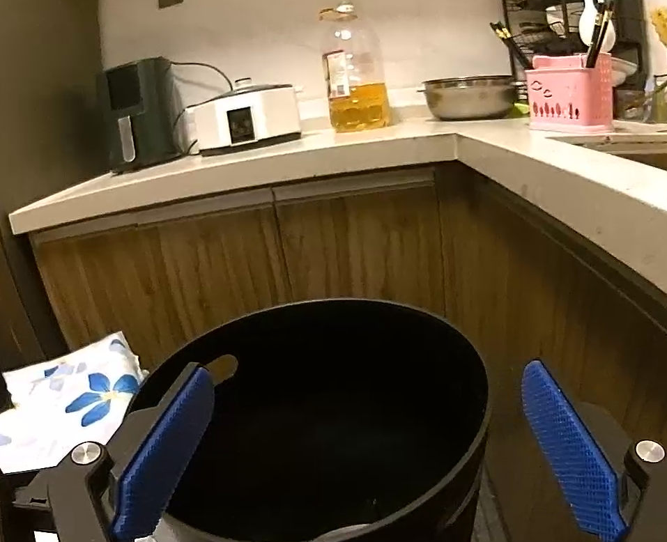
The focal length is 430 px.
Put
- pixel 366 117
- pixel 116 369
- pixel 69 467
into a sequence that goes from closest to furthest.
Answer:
pixel 69 467 → pixel 116 369 → pixel 366 117

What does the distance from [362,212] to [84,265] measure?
0.617m

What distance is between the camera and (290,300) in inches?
33.03

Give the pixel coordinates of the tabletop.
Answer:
[512, 138]

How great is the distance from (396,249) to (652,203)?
60.3 centimetres

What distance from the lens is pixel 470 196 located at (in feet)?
2.426

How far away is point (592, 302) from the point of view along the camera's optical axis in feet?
1.111

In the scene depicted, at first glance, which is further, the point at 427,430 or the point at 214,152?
the point at 214,152

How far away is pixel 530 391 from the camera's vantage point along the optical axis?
0.107 metres

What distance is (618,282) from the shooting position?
289 mm

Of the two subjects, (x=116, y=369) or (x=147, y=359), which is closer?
(x=116, y=369)

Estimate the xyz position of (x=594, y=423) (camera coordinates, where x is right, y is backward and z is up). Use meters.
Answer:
(0.057, -0.078, -0.035)

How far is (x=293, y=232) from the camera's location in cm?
78.7

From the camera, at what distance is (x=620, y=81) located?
0.741 metres

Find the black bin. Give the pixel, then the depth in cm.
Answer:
[332, 436], 37.4 cm

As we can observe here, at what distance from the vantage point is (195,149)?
1196 millimetres

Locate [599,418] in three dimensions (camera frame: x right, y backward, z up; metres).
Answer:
(0.060, -0.079, -0.035)

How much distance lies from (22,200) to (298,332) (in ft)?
2.949

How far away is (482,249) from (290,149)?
0.397 m
